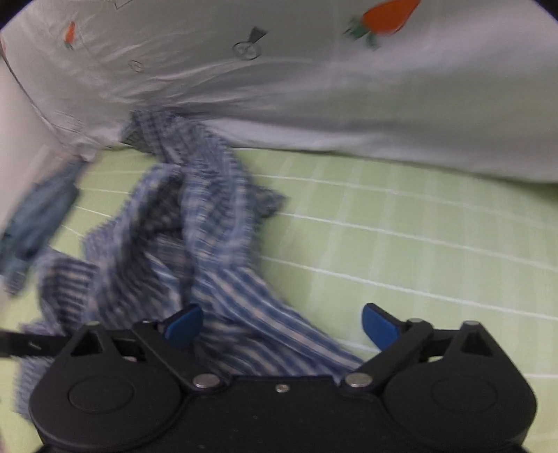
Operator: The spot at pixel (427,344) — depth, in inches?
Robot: About 2.9 inches.
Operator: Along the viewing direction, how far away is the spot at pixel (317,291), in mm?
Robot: 178 millimeters or so.
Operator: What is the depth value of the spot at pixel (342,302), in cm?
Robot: Somewhere near 16.9 centimeters.
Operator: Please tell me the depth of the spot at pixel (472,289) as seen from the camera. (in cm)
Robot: Roughly 14.6 centimeters.
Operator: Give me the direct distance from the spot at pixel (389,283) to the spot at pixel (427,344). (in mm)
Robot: About 97 millimeters.
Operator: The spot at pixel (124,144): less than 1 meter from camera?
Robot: yes
